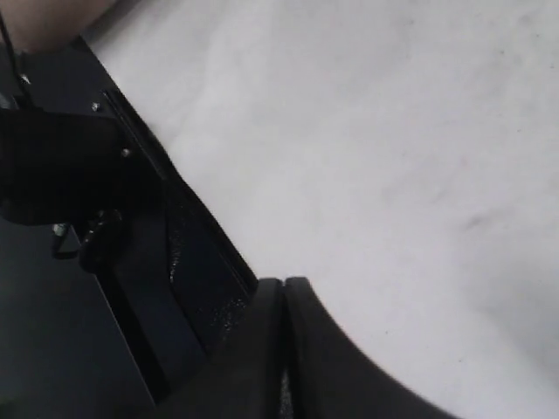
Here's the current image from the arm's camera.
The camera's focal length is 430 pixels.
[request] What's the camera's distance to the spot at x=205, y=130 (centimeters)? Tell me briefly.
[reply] Relative to the camera, the spot at x=205, y=130 sits at a depth of 32.2 centimeters.
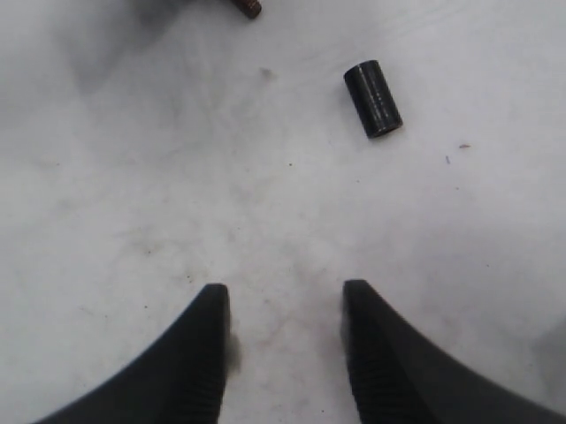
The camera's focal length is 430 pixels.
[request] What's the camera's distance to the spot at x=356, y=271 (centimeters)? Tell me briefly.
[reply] Relative to the camera, the spot at x=356, y=271 sits at a depth of 21.4 centimeters.
